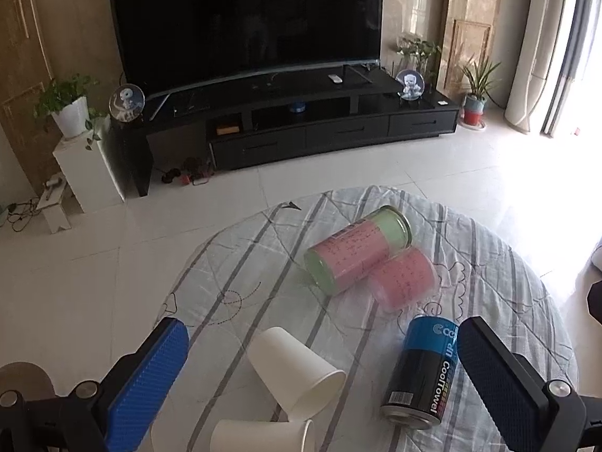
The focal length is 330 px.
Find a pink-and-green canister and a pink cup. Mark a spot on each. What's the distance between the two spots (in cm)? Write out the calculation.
Pink-and-green canister: at (358, 248), depth ≈ 39.2 cm
Pink cup: at (404, 279), depth ≈ 36.9 cm
Offset across the image ≈ 6.3 cm
Depth offset = 39.2 − 36.9 = 2.3 cm
Total distance = √(offset across the image² + depth offset²) = √(6.3² + 2.3²) = 6.7 cm
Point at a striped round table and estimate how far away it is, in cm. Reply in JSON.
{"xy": [511, 279], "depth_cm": 42.0}
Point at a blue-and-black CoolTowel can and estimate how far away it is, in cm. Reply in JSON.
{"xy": [425, 375], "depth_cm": 28.1}
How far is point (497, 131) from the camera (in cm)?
220.2
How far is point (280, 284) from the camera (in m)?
0.43
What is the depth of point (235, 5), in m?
1.32
